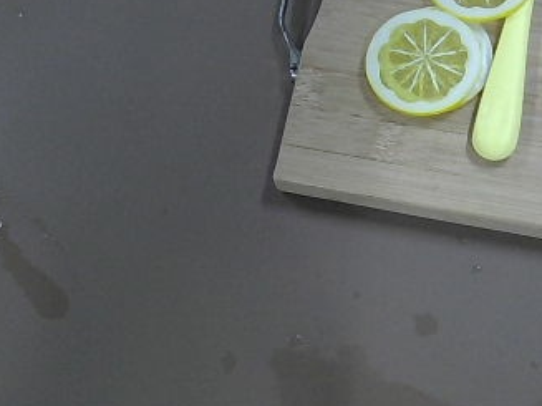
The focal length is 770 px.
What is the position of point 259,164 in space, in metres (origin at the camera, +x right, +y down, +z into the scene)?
(-0.006, -0.020, 0.410)

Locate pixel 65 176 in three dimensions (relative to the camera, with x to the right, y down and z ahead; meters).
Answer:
(-0.111, -0.014, 0.423)

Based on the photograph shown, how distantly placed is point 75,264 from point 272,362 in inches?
4.60

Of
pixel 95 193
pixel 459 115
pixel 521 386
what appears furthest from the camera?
pixel 95 193

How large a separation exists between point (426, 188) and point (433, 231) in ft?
0.080

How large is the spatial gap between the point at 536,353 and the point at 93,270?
228mm

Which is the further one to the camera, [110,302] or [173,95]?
[173,95]

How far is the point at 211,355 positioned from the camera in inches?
15.04

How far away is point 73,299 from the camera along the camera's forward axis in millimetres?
401

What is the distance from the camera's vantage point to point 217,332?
1.264ft

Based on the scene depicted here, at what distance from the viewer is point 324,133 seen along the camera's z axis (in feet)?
1.289

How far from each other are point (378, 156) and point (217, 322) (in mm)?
117

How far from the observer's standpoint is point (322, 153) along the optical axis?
39.0 cm

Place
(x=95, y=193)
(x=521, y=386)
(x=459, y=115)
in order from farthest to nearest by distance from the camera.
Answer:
(x=95, y=193) → (x=459, y=115) → (x=521, y=386)

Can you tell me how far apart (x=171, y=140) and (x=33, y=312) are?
11.6 centimetres

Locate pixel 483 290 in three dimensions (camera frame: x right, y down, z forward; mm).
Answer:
(105, 44, 374)

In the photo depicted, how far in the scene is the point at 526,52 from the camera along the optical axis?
0.386 metres

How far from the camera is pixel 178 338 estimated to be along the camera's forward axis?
1.269 ft

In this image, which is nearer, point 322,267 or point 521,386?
point 521,386

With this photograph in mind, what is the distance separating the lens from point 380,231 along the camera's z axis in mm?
390

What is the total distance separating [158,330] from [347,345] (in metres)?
0.096

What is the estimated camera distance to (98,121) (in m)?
0.430
